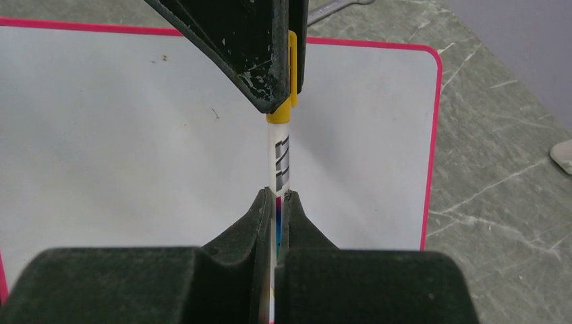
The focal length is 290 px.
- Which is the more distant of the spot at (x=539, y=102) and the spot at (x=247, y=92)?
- The spot at (x=539, y=102).
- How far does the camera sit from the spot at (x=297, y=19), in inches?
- 4.7 inches.
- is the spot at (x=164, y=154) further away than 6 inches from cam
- Yes.
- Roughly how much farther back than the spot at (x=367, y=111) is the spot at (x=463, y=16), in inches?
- 9.6 inches.
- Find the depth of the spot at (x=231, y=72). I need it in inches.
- 4.6 inches.
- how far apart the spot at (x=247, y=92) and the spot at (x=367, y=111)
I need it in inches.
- 8.0 inches.
